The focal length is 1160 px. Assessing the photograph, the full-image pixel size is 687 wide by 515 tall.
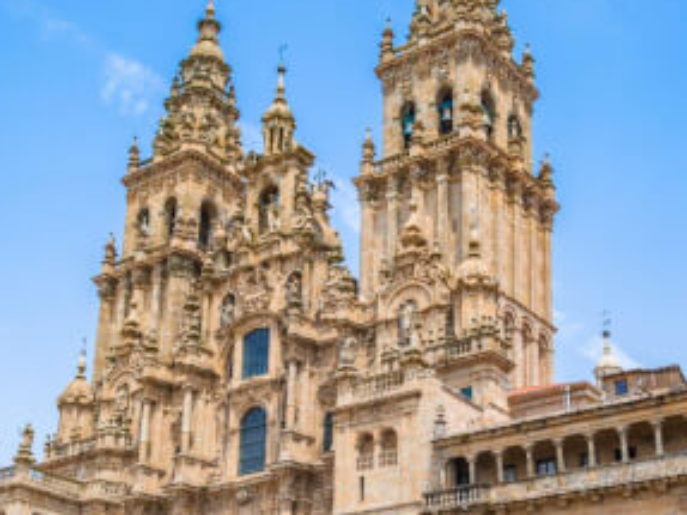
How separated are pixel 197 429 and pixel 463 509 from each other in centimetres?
1917

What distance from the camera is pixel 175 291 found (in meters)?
60.4

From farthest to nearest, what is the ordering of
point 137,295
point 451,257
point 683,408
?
point 137,295 → point 451,257 → point 683,408

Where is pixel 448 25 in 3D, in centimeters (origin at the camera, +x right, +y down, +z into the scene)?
(490, -1079, 5437)

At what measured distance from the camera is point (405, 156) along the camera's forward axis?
5217cm

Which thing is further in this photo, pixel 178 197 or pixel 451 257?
pixel 178 197

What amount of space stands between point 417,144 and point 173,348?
1669 cm

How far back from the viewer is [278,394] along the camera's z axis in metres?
49.9

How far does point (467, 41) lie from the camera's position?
53454 millimetres

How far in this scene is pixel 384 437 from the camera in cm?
3917

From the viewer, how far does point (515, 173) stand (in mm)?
52841

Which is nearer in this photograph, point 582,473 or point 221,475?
point 582,473

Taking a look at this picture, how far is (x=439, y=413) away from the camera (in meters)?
38.8

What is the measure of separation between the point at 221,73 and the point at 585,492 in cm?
4560

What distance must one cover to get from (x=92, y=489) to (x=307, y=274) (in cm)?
1362

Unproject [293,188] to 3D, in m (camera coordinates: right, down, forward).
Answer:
(-2.47, -3.41, 57.45)

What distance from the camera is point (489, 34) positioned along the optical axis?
54951mm

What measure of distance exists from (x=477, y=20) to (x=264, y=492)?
77.6ft

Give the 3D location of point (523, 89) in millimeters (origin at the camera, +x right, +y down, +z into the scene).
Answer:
(8795, -8197, 57105)

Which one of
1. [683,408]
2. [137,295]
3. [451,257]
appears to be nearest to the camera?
[683,408]

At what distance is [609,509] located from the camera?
108ft

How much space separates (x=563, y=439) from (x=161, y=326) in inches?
1155

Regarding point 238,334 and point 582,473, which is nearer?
point 582,473
